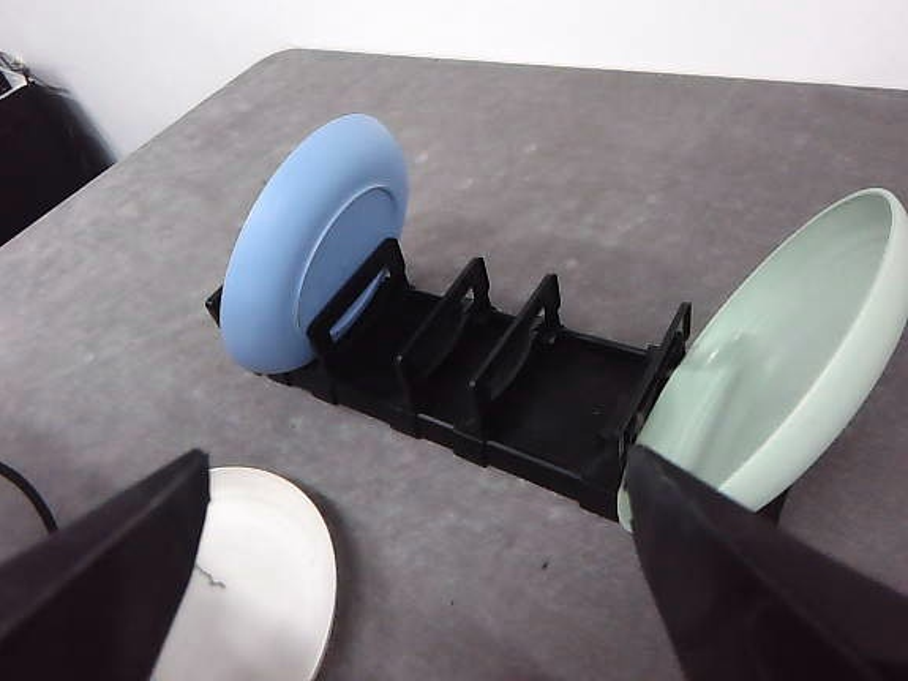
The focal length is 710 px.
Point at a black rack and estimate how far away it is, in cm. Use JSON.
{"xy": [531, 397], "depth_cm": 48.2}
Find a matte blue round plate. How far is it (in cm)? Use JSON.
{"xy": [330, 203], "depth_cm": 44.4}
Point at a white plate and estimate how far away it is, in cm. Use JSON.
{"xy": [253, 621], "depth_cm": 42.4}
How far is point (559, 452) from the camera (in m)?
0.446
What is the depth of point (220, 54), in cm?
119.2
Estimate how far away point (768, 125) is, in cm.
63.4
